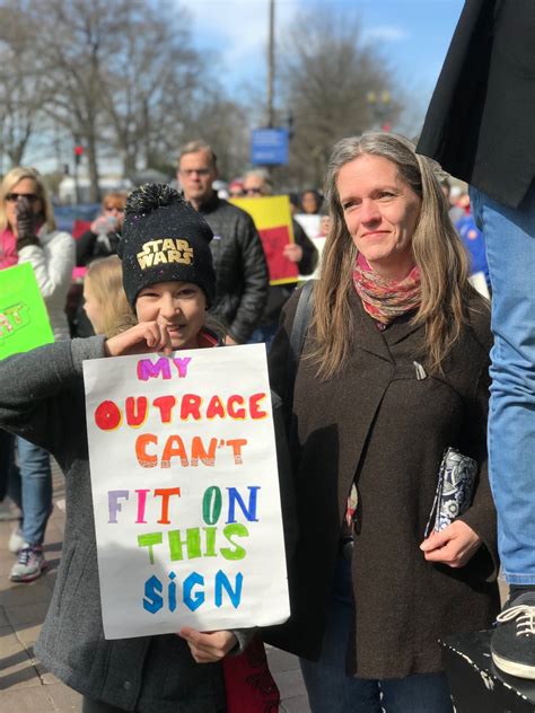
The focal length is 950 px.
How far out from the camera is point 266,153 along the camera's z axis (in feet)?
96.5

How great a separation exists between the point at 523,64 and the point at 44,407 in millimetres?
1295

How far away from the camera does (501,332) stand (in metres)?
2.06

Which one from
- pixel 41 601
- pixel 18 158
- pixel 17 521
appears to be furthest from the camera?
pixel 18 158

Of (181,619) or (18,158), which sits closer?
(181,619)

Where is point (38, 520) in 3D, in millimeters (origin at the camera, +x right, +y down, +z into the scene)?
(-1215, 873, 5066)

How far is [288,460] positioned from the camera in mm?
2281

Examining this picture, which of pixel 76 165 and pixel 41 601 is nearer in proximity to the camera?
pixel 41 601

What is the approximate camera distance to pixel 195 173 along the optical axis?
603 cm

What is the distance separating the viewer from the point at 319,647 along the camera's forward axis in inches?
92.2

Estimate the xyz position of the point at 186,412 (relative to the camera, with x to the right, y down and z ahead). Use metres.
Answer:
(-0.18, 0.13, 2.15)

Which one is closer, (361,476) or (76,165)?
(361,476)

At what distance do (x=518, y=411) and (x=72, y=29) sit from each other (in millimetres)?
47630

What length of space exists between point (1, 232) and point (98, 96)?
43.1m

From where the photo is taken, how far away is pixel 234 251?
5.97 meters

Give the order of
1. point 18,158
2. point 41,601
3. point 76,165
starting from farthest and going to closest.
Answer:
point 18,158, point 76,165, point 41,601

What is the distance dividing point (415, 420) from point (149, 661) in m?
0.85

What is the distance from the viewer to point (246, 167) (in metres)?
57.0

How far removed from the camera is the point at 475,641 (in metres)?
2.00

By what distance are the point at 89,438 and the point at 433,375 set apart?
825mm

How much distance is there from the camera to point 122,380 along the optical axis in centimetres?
211

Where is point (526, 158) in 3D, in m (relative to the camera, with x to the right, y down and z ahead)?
(0.53, -0.40, 1.93)

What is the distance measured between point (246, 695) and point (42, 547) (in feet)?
9.91
